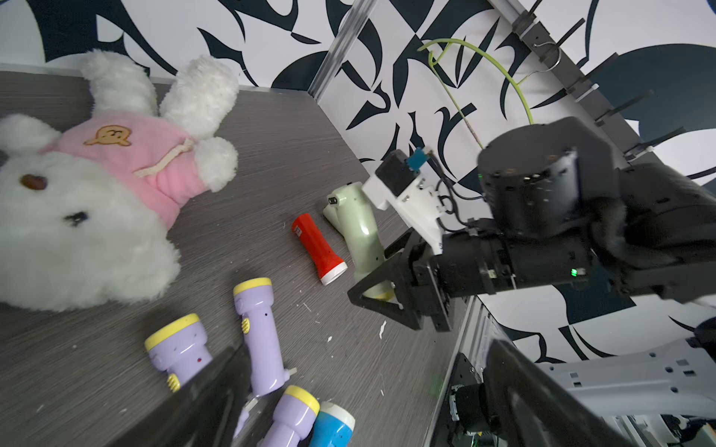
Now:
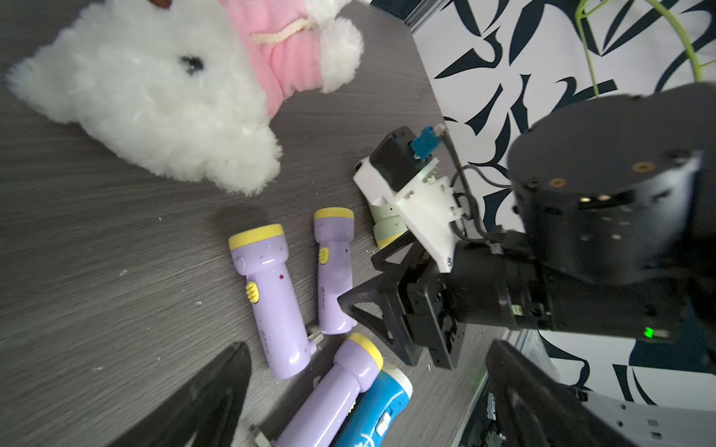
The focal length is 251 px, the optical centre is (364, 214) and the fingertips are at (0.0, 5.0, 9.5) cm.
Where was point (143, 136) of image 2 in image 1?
[39, 287]
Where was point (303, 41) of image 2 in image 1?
[182, 163]
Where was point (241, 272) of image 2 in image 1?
[160, 368]
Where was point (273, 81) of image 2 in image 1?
[163, 199]
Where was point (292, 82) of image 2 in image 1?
[182, 194]
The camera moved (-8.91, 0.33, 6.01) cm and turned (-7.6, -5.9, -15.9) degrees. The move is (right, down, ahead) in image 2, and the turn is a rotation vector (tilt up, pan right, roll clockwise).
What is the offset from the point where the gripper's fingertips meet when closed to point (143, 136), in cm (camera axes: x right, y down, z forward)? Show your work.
Match in image 1: (39, 287)
Lens distortion: small
With the camera's turn undone = (39, 287) rotated by (7.6, 5.9, 15.9) degrees = (99, 170)
Parallax in x = 99 - 143 = -44 px
Pixels from centre = 99 - 364 = -265 px
Depth = (focal length * move right - pixels from centre * move ahead) / parallax = (251 * (-8.91) - (-265) * 6.01) / (-44) = (-2236.41 - (-1592.65)) / (-44) = -643.76 / (-44) = 14.6 cm
Right of the camera ~ -12.9 cm
Down from the camera ~ -4.2 cm
From the fingertips = (right, down, depth) - fingertips = (-12.9, -4.2, 14.6) - (0.0, 5.0, 9.5) = (-12.9, -9.2, 5.1) cm
Would the fingertips close on that exact spot? no
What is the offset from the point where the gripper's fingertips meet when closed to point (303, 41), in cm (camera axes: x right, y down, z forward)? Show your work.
Match in image 1: (182, 163)
Lens distortion: small
With the camera's turn undone = (182, 163) rotated by (7.6, 5.9, 15.9) degrees = (236, 88)
Parallax in x = 236 - 303 = -67 px
Pixels from centre = 236 - 364 = -128 px
Depth = (focal length * move right - pixels from centre * move ahead) / parallax = (251 * (-8.91) - (-128) * 6.01) / (-67) = (-2236.41 - (-769.28)) / (-67) = -1467.13 / (-67) = 21.9 cm
Right of the camera ~ -5.4 cm
Down from the camera ~ -14.2 cm
From the fingertips = (right, down, depth) - fingertips = (-5.4, -14.2, 21.9) - (0.0, 5.0, 9.5) = (-5.4, -19.2, 12.4) cm
Would the fingertips close on that exact spot? no
